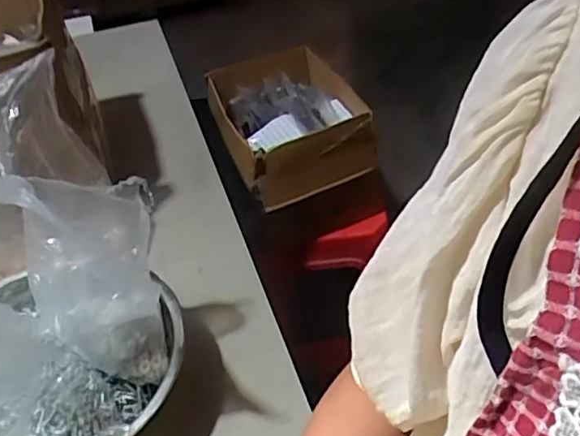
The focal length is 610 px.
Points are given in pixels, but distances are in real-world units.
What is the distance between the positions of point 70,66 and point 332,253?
61.5 cm

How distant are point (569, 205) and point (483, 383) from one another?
7.8 cm

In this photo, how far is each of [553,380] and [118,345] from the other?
17.03 inches

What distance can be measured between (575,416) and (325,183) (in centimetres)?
94.7

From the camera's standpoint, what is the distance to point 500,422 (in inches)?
8.97

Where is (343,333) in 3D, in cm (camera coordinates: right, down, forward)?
(12.3, 26.5, 139.7)

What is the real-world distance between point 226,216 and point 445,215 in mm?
621

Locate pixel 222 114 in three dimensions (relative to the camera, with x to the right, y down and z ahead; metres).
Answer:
(-0.141, -0.215, 1.271)

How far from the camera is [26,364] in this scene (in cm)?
54.5

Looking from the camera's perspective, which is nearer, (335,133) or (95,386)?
(95,386)

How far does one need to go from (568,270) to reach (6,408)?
19.18 inches

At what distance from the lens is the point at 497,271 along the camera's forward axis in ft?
0.719

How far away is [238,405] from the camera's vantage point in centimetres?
59.8

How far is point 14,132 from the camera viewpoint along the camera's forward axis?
71.3cm

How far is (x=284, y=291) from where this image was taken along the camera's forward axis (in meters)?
1.278

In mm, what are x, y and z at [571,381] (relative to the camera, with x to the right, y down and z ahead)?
(94, 55, 202)

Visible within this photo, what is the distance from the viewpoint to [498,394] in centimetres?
22.3

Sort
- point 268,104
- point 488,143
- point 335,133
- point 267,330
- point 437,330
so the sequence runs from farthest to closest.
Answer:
point 268,104, point 335,133, point 267,330, point 437,330, point 488,143

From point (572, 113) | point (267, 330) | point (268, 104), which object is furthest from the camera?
point (268, 104)

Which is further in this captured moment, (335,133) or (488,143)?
(335,133)

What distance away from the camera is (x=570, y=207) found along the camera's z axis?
0.212 metres

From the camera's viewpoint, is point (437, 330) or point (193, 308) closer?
point (437, 330)

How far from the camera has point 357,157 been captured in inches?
44.65
